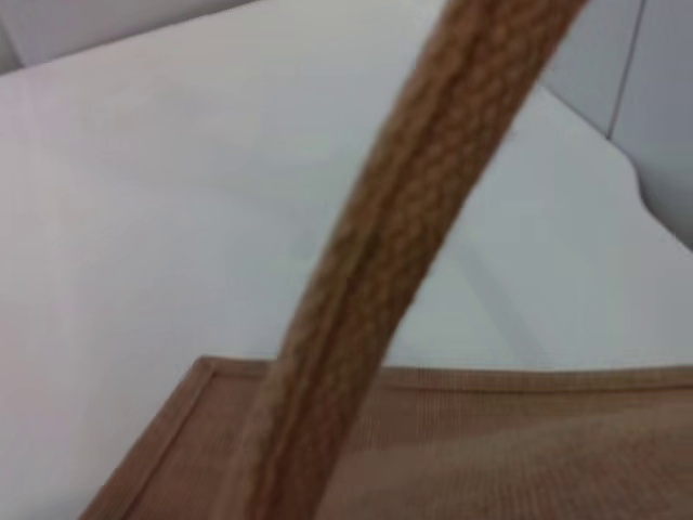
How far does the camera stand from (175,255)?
439mm

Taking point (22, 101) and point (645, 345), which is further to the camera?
point (22, 101)

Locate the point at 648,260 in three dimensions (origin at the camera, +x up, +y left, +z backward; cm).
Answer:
(0.1, -17.7, -39.7)

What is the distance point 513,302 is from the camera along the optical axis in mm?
384

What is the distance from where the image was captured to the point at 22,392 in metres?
0.376

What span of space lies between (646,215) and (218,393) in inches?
11.33

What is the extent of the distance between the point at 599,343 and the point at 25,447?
12.35 inches

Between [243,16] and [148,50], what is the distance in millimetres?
98

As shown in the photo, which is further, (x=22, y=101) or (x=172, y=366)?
(x=22, y=101)

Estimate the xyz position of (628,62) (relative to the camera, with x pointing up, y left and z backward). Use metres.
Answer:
(0.131, -0.180, -0.434)

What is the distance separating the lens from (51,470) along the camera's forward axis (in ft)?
1.122

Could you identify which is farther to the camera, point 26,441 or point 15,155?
point 15,155

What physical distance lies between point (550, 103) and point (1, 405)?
1.404 ft

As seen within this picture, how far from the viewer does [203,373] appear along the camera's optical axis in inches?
14.38

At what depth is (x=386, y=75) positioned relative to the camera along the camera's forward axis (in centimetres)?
55.7

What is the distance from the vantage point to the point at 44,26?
0.633 meters

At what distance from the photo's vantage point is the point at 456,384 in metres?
0.339
